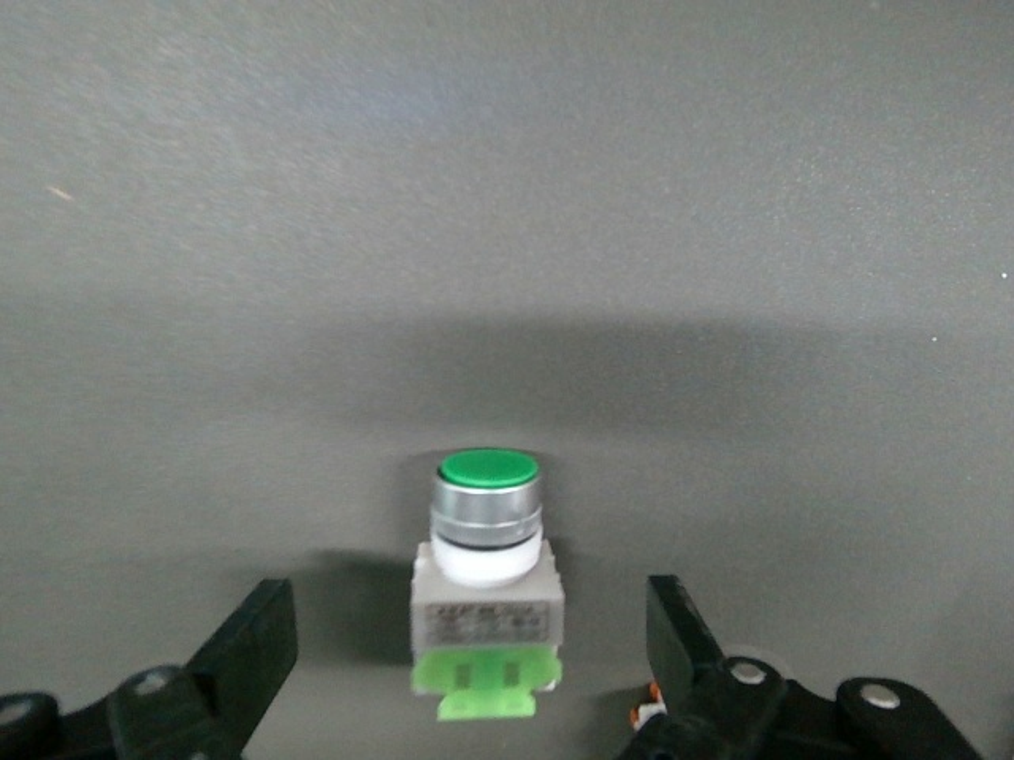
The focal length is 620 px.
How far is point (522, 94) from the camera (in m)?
0.148
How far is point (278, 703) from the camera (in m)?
0.180
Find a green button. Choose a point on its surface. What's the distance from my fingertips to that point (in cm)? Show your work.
Where the fingertips would meet: pixel (473, 618), depth ≈ 16.4 cm
Green button: pixel (477, 467), depth ≈ 15.6 cm
Ahead = object depth − fingertip depth = 15.6 − 16.4 = -0.8 cm
Right of the fingertips ≈ 0.2 cm
Down from the fingertips ≈ -4.2 cm
Distance = √(ahead² + right² + down²) = √((-0.8)² + 0.2² + (-4.2)²) = 4.3 cm
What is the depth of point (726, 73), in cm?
15.1
